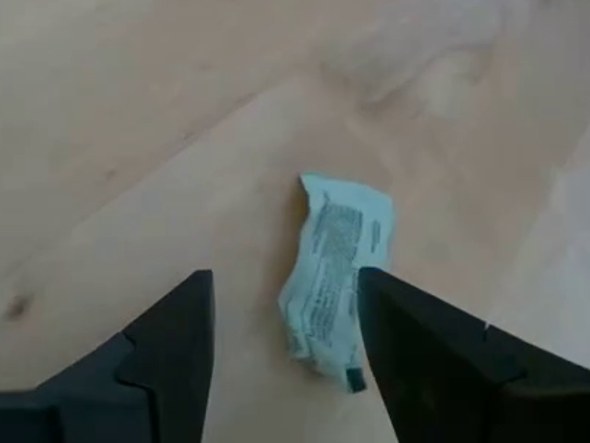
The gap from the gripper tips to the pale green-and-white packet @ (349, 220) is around 35mm.
